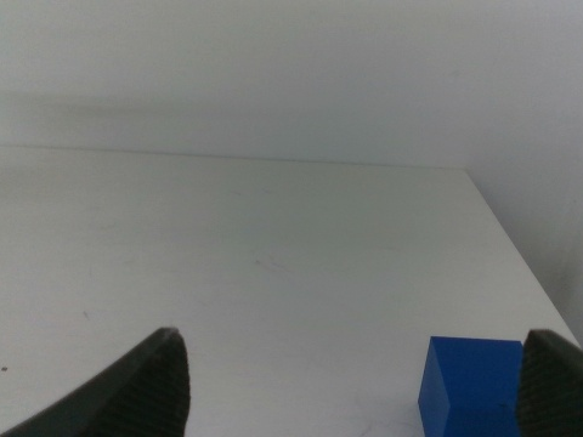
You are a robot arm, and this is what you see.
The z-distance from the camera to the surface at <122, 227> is 49.2 centimeters.
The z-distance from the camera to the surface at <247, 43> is 59.1 centimeters.
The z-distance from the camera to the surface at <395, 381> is 33.8 centimeters.
